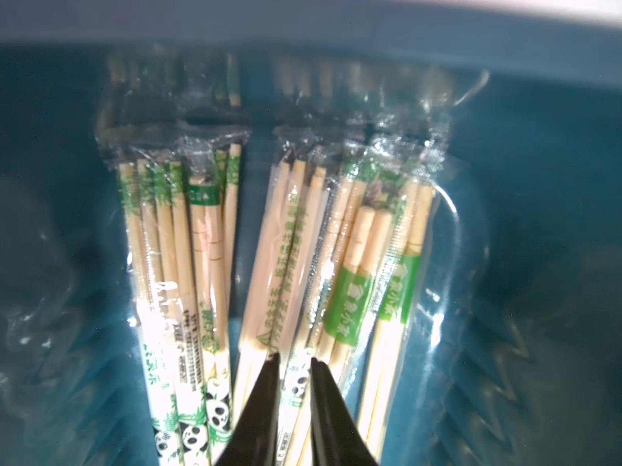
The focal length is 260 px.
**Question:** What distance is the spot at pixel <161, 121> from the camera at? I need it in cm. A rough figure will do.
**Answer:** About 8 centimeters.

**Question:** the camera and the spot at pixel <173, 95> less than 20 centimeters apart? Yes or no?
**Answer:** Yes.

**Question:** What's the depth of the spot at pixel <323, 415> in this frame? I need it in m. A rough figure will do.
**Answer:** About 0.07 meters.

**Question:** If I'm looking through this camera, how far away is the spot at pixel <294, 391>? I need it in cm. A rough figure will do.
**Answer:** About 11 centimeters.

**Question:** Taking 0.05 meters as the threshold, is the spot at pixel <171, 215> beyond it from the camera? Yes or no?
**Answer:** Yes.

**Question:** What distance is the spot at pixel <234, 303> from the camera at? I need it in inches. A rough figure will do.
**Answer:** About 4 inches.

